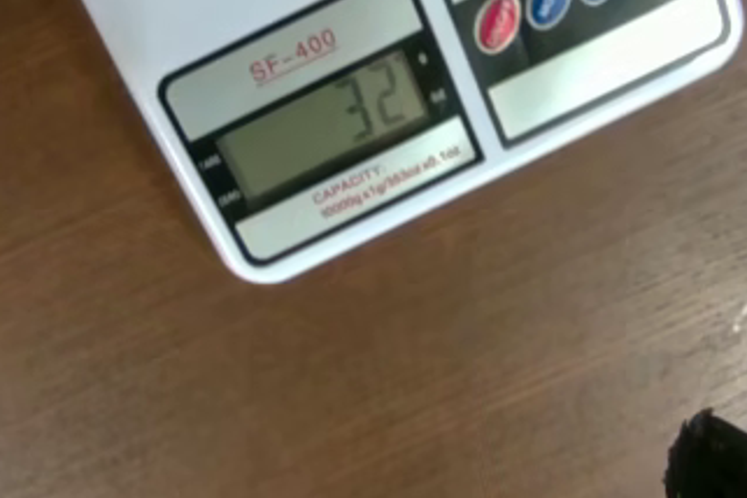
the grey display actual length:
5.1 centimetres.
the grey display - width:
1.8 centimetres.
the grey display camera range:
19.0 centimetres.
